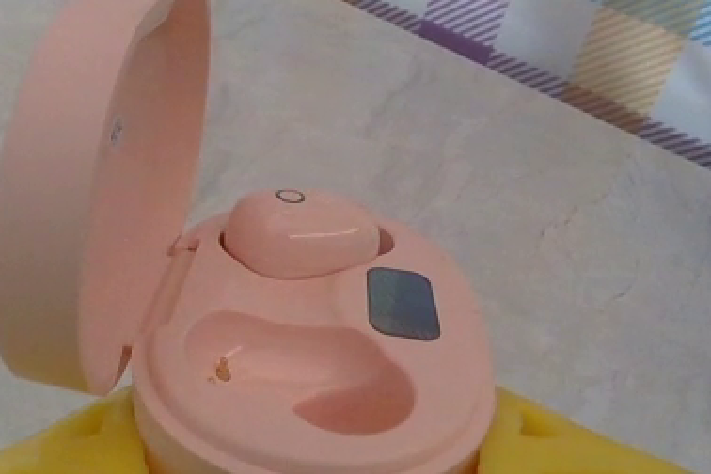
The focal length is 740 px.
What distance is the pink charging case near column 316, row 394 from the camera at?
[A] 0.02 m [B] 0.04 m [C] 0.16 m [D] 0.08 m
[D] 0.08 m
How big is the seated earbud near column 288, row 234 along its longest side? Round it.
0.02 m
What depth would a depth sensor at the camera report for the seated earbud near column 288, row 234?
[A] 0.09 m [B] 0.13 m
[A] 0.09 m
